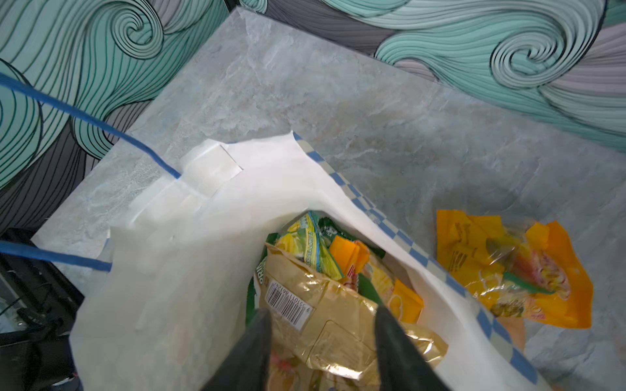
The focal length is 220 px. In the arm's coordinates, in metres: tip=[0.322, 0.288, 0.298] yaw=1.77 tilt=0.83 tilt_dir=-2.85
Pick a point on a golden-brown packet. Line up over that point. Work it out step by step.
Golden-brown packet: at (322, 316)
Where the gripper would land: (332, 295)
Offset right in the image ~ -0.010 m
Offset up in the image ~ -0.018 m
Image right, in the arm's axes = (cos(yaw), sin(yaw)) = (cos(1.77), sin(1.77)) = (-0.198, 0.980)
Image up, in the arm's axes = (-sin(yaw), cos(yaw)) = (-0.980, -0.198)
Move = offset right * image right + offset up * image up = -0.010 * (-0.198, 0.980) + (-0.018) * (-0.980, -0.198) = (0.020, -0.006) m
Target = tip + move = (0.322, 0.288) + (0.020, -0.006) = (0.342, 0.282) m
Length of the move = sqrt(0.020**2 + (-0.006)**2) = 0.021 m
Lined up already (within 0.02 m)? 0.021 >= 0.02, so no
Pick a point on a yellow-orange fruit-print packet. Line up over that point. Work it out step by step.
Yellow-orange fruit-print packet: at (522, 272)
Where the gripper would land: (332, 295)
Offset right in the image ~ 0.237 m
Offset up in the image ~ 0.022 m
Image right, in the arm's axes = (cos(yaw), sin(yaw)) = (cos(1.77), sin(1.77)) = (-0.198, 0.980)
Image up, in the arm's axes = (-sin(yaw), cos(yaw)) = (-0.980, -0.198)
Move = offset right * image right + offset up * image up = 0.237 * (-0.198, 0.980) + 0.022 * (-0.980, -0.198) = (-0.068, 0.228) m
Target = tip + move = (0.322, 0.288) + (-0.068, 0.228) = (0.254, 0.516) m
Length of the move = sqrt((-0.068)**2 + 0.228**2) = 0.238 m
Lined up already (within 0.02 m)? 0.238 >= 0.02, so no
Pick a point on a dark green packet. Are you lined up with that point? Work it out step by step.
Dark green packet: at (329, 228)
Where the gripper would land: (332, 295)
Offset right in the image ~ -0.008 m
Offset up in the image ~ 0.087 m
Image right, in the arm's axes = (cos(yaw), sin(yaw)) = (cos(1.77), sin(1.77)) = (-0.198, 0.980)
Image up, in the arm's axes = (-sin(yaw), cos(yaw)) = (-0.980, -0.198)
Move = offset right * image right + offset up * image up = -0.008 * (-0.198, 0.980) + 0.087 * (-0.980, -0.198) = (-0.084, -0.025) m
Target = tip + move = (0.322, 0.288) + (-0.084, -0.025) = (0.238, 0.263) m
Length of the move = sqrt((-0.084)**2 + (-0.025)**2) = 0.088 m
Lined up (within 0.02 m)? 0.088 >= 0.02, so no
